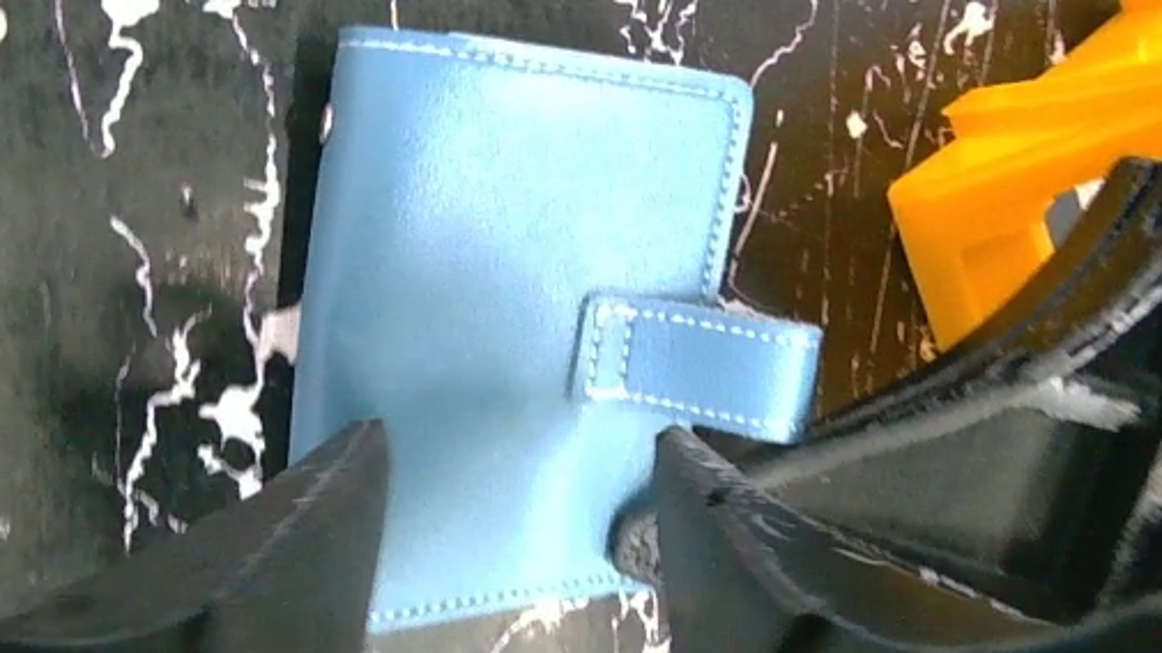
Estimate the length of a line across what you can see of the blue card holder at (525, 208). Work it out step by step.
True size: about 10.4 cm
Edge pixels: (529, 604), (590, 55)
Size in pixels = sqrt((590 - 529)^2 + (604 - 55)^2) = 552 px
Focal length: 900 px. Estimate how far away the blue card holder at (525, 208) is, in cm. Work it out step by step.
Distance from the camera = focal length * true size / size in pixels = 900 * 10.4 / 552 = 17.0 cm
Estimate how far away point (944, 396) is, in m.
0.154
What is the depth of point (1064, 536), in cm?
15.1
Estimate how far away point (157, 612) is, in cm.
7.1
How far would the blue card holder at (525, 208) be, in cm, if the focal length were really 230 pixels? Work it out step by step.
Distance from the camera = focal length * true size / size in pixels = 230 * 10.4 / 552 = 4.3 cm
